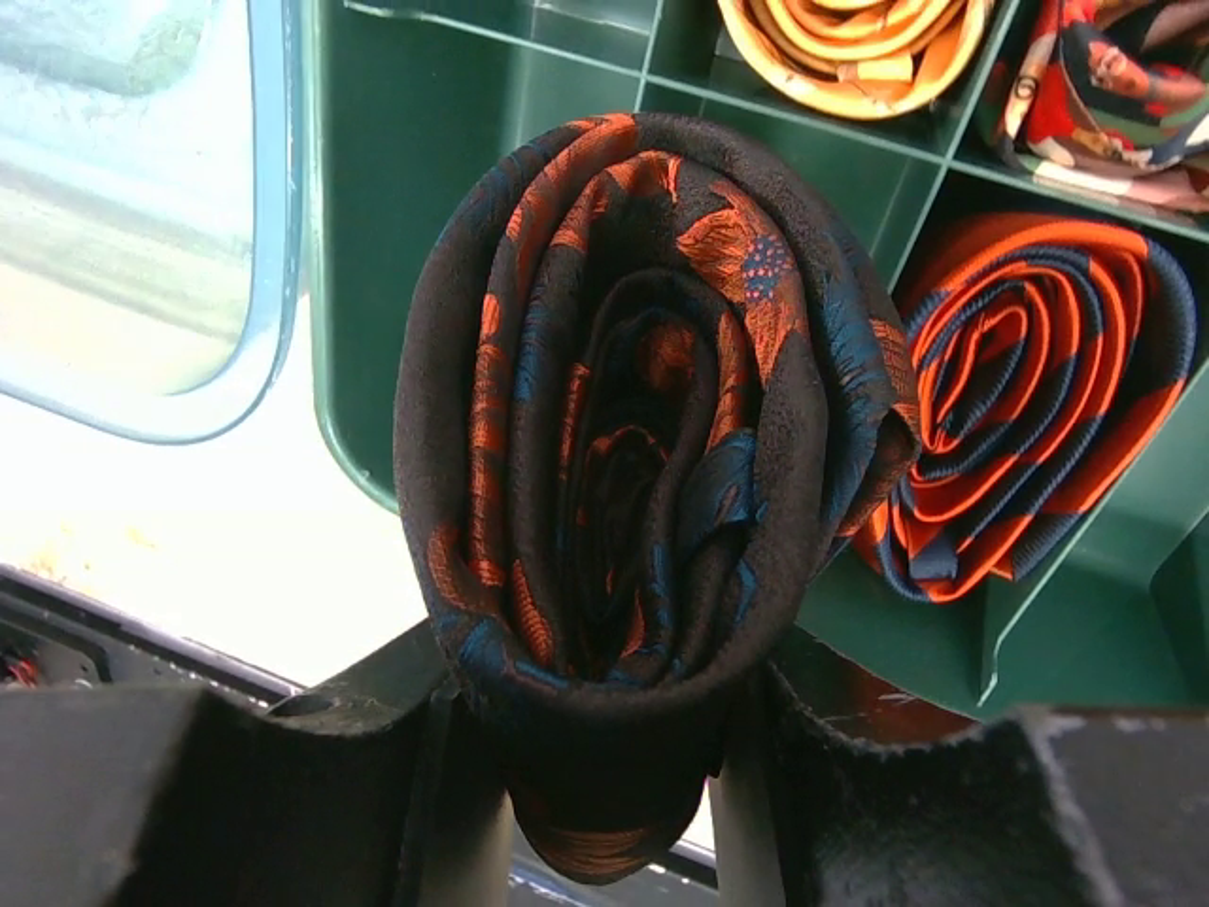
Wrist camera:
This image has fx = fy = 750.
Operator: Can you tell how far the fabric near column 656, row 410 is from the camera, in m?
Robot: 0.099 meters or so.
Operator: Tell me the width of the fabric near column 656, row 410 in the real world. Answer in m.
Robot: Roughly 0.049 meters.
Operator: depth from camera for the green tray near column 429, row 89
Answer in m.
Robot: That's 0.180 meters.
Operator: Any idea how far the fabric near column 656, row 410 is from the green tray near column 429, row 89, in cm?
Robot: I'd say 12.7 centimeters.
